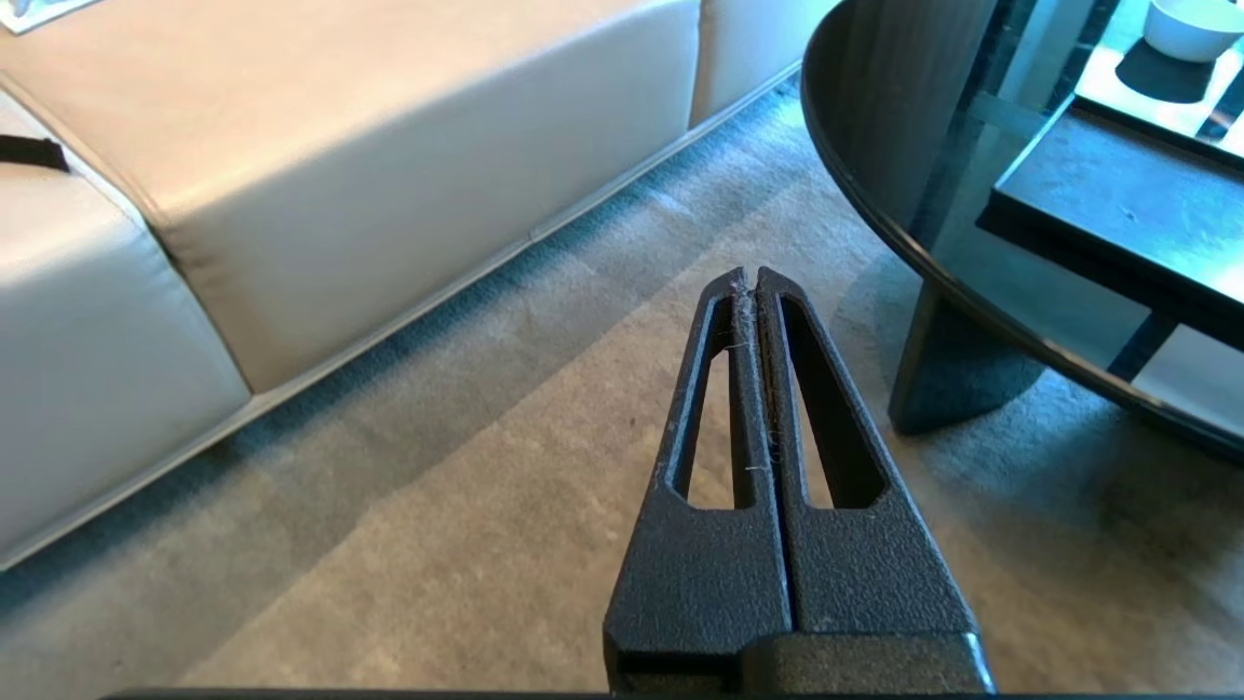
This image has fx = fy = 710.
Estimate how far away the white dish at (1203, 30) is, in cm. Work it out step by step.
Real size ≈ 10.5 cm
Edge pixels: (1148, 13), (1235, 40)
Apparent size = √((1235 − 1148)² + (40 − 13)²) = 91 px
Depth = focal length × real size / apparent size = 710 × 10.5 / 91 = 81.9 cm
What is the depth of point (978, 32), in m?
0.90
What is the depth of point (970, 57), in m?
0.85
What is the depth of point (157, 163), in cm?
63.6
